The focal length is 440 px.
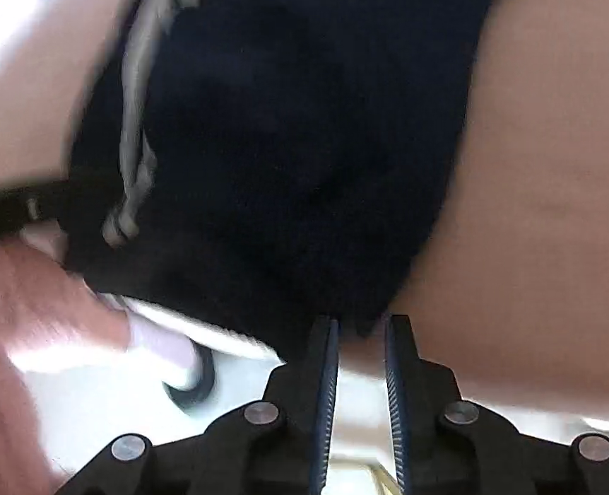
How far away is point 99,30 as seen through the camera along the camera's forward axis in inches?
12.08

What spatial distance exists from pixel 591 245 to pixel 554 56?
0.288 feet

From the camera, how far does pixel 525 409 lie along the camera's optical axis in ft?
0.41

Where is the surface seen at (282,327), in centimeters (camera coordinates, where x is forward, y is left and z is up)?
(14.7, 0.8, -2.7)

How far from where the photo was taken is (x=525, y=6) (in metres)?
0.17

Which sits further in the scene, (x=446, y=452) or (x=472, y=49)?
(x=472, y=49)

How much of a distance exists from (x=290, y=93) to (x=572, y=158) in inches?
4.56

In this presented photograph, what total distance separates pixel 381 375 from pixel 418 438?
7.4cm

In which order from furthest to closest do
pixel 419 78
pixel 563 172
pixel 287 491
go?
pixel 419 78, pixel 563 172, pixel 287 491

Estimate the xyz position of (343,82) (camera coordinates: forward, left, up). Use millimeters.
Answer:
(169, -15, 68)

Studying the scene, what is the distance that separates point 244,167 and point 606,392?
0.16 meters

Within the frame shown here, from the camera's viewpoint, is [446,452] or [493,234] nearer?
[446,452]

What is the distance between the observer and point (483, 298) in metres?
0.14

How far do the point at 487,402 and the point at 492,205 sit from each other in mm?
71

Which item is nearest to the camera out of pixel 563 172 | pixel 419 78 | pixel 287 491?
pixel 287 491

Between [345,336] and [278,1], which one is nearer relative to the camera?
[345,336]

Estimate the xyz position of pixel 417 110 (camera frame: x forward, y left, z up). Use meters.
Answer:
(0.164, -0.045, 0.055)

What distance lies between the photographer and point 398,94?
16.6 centimetres

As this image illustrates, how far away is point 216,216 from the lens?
0.16 metres

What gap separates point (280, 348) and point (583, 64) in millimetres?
171

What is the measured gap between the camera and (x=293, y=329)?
0.15 m

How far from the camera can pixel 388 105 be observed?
6.49 inches

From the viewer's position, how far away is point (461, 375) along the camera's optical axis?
0.14 meters
